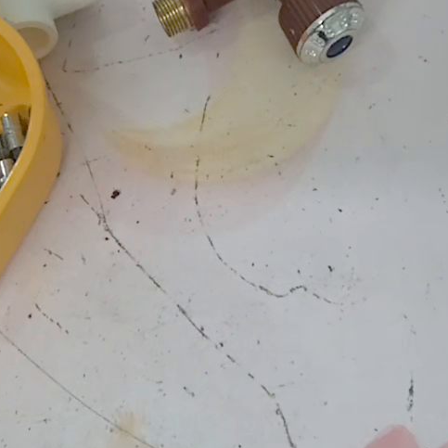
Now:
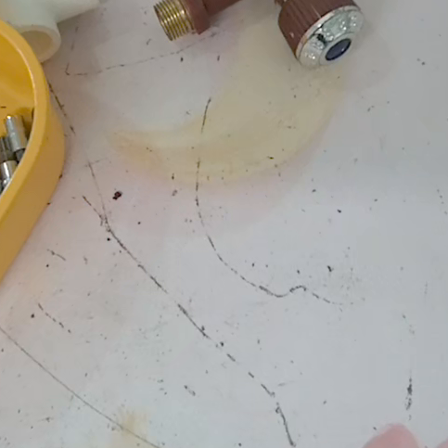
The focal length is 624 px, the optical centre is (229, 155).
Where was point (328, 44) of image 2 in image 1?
[329, 42]
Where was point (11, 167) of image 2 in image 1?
[8, 165]
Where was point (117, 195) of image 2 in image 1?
[115, 193]
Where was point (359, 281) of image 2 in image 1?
[360, 281]
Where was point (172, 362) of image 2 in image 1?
[172, 363]
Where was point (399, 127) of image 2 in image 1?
[400, 125]
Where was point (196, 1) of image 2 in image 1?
out of view
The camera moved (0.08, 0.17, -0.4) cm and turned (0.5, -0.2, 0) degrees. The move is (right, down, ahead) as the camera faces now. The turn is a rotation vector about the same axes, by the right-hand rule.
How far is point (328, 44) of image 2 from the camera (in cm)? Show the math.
Match in image 1: (329, 42)
Lens distortion: small, but non-square pixels can throw off triangulation
Estimated depth ≈ 30.7 cm
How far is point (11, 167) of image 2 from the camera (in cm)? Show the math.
Match in image 1: (8, 165)
Lens distortion: small
Corrected for the turn = (8, 165) rotated by (-0.5, 0.2, 0) degrees = (10, 170)
Shift in y = 170 - 167 = 3 px, too small to triangulate
Estimated depth ≈ 31.7 cm
